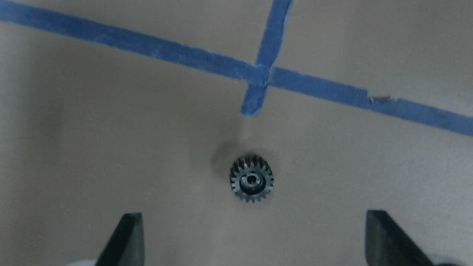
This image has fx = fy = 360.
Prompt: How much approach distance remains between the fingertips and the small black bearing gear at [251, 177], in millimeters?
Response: Approx. 27 millimeters

